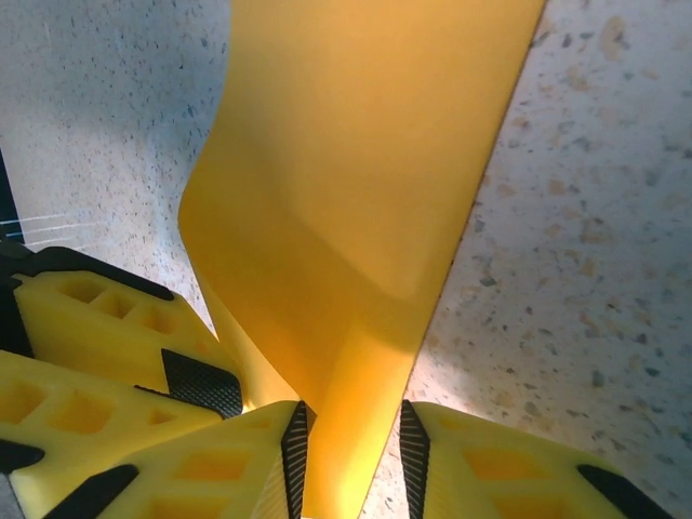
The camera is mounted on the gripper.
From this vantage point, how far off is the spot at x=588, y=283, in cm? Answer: about 7.4 cm
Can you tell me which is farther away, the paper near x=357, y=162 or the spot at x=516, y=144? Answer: the paper near x=357, y=162
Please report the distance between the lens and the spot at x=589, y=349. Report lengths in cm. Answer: about 7.6 cm
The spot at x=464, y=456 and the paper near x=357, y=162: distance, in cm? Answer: about 6.9 cm
